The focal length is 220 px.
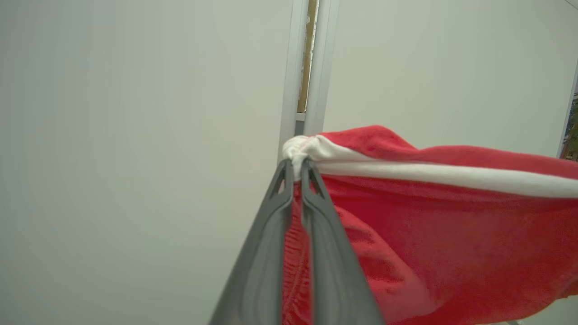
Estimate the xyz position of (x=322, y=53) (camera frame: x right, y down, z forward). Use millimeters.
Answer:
(56, -172, 372)

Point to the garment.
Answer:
(434, 235)

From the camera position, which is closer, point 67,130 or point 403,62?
point 67,130

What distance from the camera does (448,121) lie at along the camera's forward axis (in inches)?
17.81

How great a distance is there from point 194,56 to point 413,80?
0.397m

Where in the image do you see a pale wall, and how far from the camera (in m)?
[135,135], 0.366 m

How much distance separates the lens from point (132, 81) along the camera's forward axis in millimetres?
336

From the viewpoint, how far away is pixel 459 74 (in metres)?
0.439

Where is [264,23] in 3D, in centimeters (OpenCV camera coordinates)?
(-3.9, -20.5, 34.1)

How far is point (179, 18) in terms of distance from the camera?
12.59 inches

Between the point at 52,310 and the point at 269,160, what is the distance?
1.640ft

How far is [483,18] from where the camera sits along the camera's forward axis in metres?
0.411

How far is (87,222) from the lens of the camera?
372mm

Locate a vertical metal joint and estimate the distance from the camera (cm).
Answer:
[307, 67], 37.3 cm

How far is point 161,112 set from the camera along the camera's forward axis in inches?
14.29

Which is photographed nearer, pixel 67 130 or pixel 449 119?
pixel 67 130

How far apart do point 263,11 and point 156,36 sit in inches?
6.48

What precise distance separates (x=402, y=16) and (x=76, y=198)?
65.6 centimetres

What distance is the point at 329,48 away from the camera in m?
0.373

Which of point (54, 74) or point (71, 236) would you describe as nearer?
point (54, 74)
